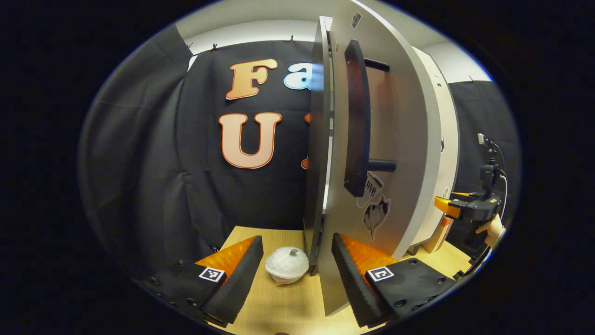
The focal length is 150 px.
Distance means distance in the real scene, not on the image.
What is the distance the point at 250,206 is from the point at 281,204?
0.18m

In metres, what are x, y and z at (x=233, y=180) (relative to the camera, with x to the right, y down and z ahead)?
(-0.342, 0.076, 0.751)

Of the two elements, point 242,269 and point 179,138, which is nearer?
point 242,269

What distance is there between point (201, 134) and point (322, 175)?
0.73 metres

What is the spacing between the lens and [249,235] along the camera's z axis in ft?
2.19

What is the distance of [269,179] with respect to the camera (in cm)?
75.5

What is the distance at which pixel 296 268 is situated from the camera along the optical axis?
313 millimetres

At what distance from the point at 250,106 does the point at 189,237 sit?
2.963 ft

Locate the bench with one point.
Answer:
(288, 304)

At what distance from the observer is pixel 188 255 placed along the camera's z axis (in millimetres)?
533

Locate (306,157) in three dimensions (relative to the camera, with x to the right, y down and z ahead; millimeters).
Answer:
(49, -62, 736)

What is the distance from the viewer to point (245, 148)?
71.5cm

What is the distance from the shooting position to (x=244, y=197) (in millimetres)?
774

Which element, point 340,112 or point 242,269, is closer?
point 242,269

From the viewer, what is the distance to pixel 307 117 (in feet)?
2.30

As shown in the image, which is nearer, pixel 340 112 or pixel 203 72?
pixel 340 112

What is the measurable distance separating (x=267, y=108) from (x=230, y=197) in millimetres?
588

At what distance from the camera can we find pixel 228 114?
67.8 centimetres
